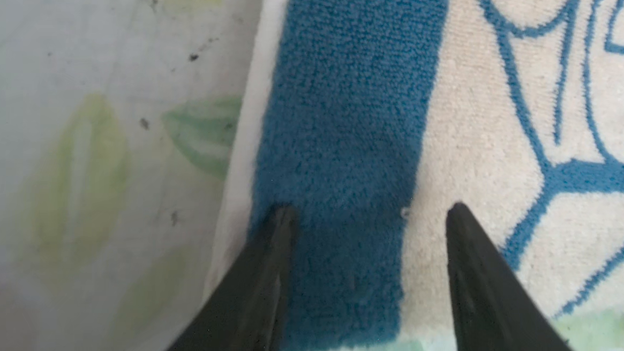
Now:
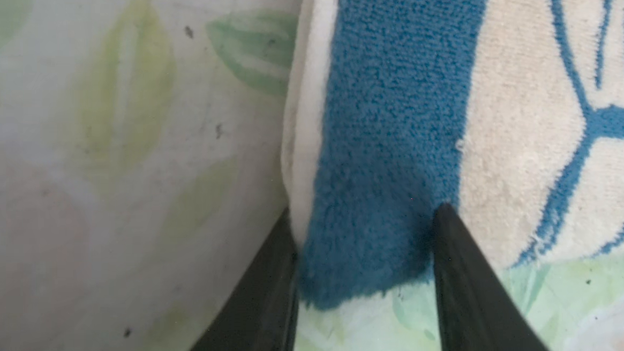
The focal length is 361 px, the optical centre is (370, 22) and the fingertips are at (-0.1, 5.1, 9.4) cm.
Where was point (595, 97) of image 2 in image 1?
[554, 153]
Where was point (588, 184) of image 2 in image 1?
[543, 240]
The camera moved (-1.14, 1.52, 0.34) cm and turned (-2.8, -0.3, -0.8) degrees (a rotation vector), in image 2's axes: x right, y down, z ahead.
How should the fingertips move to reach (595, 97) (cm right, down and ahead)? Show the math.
Same point in image 1: (554, 153)
Lens distortion: small, but non-square pixels can throw off triangulation
Depth by eye ≈ 12.0 cm
Right of the camera ≈ 7.5 cm
Down from the camera ≈ 2.3 cm
From the fingertips = (right, down, depth) − fingertips = (7.5, 2.3, 12.0) − (-0.1, 5.1, 9.4) = (7.6, -2.8, 2.6) cm
Between the fingers? no
